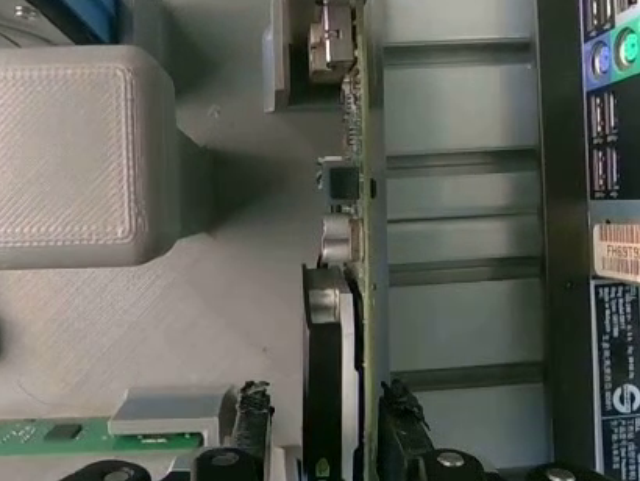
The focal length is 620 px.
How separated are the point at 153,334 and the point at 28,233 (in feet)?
0.477

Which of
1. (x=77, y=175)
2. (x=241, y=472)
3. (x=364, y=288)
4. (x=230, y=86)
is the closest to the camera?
(x=77, y=175)

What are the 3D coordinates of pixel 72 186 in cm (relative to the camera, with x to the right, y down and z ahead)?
(-3.1, -0.7, 7.7)

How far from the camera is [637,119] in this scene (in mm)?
183

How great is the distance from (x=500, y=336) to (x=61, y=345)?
15.8 centimetres

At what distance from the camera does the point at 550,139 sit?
214 millimetres

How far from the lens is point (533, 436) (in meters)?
0.231

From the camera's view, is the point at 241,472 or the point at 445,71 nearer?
the point at 241,472

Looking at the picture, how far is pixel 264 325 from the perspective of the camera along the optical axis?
21.9 cm

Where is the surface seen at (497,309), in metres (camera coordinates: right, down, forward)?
(0.065, 0.026, 0.229)

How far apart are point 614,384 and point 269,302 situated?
124 mm

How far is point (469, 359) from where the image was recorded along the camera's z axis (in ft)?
0.754

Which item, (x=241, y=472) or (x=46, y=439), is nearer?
(x=241, y=472)

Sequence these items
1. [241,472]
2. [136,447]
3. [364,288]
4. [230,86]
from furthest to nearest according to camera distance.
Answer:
[230,86] → [136,447] → [364,288] → [241,472]

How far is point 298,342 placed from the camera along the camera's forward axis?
219 mm

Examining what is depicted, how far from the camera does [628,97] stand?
0.616 ft

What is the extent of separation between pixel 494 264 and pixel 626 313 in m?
0.047

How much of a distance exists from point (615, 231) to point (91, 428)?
185mm

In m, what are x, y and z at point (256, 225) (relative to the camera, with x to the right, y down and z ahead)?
(-0.022, -0.005, 0.217)

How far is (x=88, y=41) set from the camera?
16.0cm

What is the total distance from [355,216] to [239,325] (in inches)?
3.42

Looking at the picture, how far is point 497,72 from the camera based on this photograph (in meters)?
0.226
